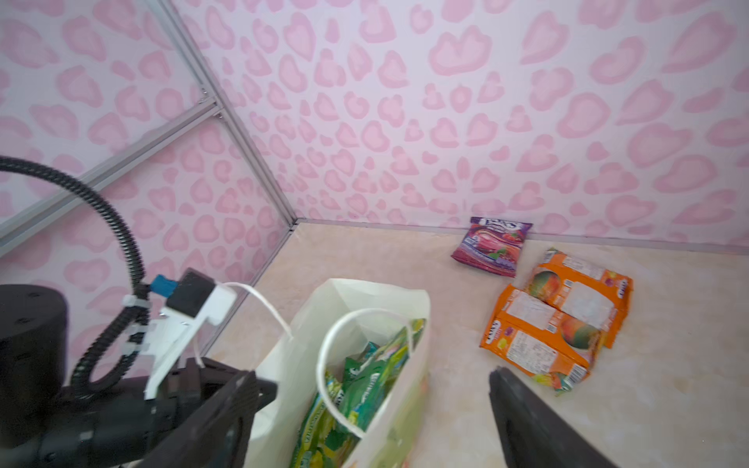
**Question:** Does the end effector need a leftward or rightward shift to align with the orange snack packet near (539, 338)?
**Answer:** right

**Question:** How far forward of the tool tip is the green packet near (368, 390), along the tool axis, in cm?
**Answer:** 14 cm

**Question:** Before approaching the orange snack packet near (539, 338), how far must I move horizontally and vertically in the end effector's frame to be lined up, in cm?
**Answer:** right by 27 cm, down by 24 cm

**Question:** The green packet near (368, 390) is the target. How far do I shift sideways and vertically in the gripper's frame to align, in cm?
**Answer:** left by 1 cm, down by 20 cm

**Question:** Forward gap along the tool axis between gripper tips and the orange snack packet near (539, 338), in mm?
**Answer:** 248 mm

